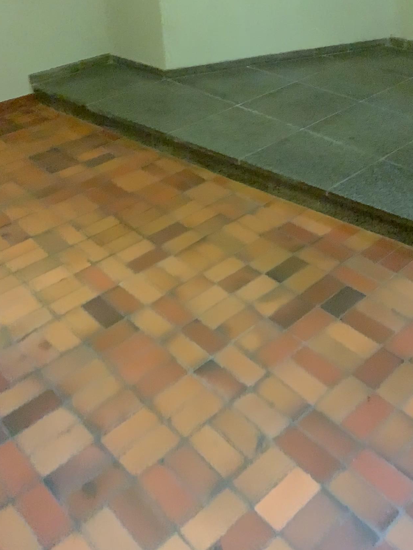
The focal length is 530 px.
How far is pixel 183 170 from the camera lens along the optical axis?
3.13 m

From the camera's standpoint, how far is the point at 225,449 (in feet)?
5.51

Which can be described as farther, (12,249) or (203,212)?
(203,212)

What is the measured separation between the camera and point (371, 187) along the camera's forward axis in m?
2.61

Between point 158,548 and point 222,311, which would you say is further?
point 222,311

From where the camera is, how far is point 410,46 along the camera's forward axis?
418 cm

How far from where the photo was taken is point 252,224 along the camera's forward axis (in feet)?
8.75

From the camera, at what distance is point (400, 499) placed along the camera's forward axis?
5.04ft

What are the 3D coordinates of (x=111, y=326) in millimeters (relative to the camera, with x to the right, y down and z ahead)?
(-387, 209, 2143)

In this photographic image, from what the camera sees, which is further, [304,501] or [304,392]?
[304,392]

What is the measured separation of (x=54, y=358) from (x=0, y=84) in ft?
8.39

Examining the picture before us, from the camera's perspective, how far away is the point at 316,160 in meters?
2.85

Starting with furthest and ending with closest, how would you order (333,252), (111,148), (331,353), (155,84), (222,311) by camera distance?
1. (155,84)
2. (111,148)
3. (333,252)
4. (222,311)
5. (331,353)

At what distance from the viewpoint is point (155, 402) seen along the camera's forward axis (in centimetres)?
183

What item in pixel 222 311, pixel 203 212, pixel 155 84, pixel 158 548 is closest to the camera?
pixel 158 548

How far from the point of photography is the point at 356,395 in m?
1.82

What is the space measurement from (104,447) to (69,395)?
0.26 metres

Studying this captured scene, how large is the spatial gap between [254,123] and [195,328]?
1.66m

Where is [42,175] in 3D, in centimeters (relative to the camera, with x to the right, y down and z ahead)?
(-99, -60, 317)

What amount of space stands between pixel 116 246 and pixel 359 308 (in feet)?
3.85

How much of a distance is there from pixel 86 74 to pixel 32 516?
3383 millimetres

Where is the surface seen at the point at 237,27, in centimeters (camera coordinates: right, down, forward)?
(23, -181, 388)

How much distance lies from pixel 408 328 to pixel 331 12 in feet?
9.74
